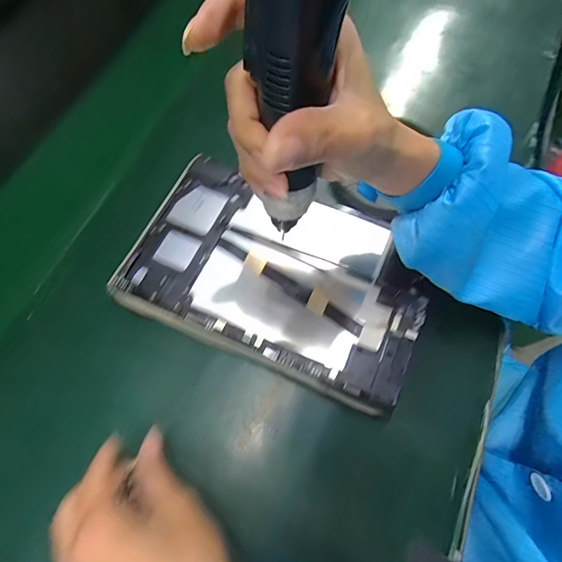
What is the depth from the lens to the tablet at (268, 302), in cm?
32.7
